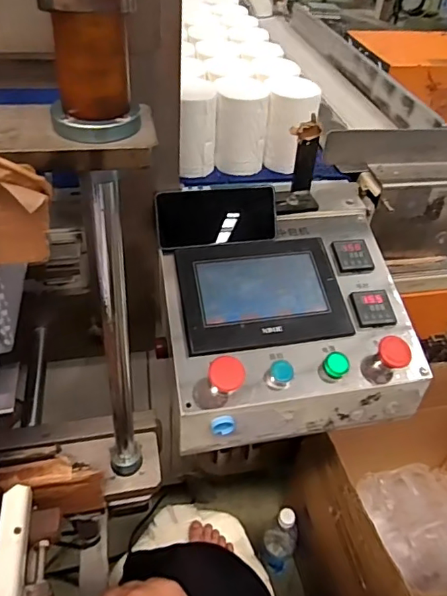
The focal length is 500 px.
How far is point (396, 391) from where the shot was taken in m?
0.63

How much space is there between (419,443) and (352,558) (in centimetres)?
51.7

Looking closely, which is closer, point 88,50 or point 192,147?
point 88,50

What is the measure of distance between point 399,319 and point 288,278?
0.496 ft

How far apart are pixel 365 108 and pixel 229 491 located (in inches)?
39.92

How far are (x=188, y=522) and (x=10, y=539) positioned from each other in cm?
70.1

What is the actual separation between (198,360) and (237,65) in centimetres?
52.5

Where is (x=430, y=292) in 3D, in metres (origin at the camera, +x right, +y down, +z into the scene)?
(0.387, -0.013, 0.937)

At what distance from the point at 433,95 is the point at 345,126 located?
300 mm

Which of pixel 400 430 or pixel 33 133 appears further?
pixel 400 430

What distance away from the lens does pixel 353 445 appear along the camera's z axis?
53.95 inches

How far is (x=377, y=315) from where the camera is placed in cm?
64.9

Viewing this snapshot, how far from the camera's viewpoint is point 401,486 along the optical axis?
52.41 inches

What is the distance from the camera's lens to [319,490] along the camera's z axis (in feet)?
3.27

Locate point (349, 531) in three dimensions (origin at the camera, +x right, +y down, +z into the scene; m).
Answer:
(0.211, 0.384, 0.891)

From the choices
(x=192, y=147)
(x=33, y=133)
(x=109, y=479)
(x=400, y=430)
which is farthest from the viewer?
(x=400, y=430)

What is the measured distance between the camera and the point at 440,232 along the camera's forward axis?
0.85m

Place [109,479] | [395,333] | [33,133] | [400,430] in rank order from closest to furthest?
[33,133]
[109,479]
[395,333]
[400,430]

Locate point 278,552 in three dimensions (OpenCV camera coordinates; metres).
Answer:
(0.127, 0.574, 1.232)

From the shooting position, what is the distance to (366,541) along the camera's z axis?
0.84 meters

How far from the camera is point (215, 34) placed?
93.7 centimetres

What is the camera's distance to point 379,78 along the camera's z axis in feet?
3.26

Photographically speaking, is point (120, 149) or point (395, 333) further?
point (395, 333)
